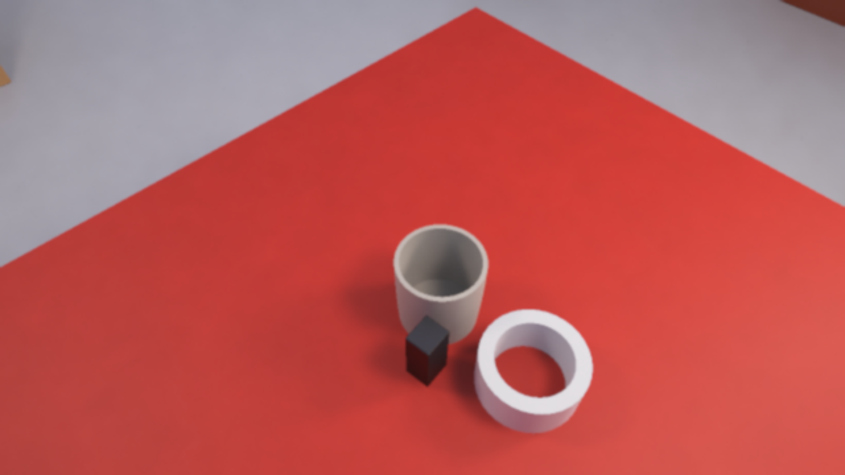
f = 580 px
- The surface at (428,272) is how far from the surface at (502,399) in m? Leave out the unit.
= 0.171
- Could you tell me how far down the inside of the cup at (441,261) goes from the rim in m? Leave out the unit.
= 0.087
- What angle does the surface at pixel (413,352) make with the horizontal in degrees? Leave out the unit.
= 89
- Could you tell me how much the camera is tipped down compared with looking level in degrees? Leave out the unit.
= 52
